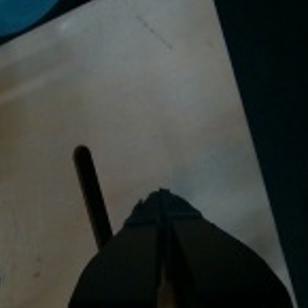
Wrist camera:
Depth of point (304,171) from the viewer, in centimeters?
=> 25.4
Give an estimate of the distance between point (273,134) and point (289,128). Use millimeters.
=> 14
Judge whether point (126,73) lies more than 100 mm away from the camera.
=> yes
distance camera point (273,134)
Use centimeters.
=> 25.4
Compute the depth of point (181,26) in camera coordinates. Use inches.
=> 5.9
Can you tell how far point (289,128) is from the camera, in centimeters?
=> 25.4
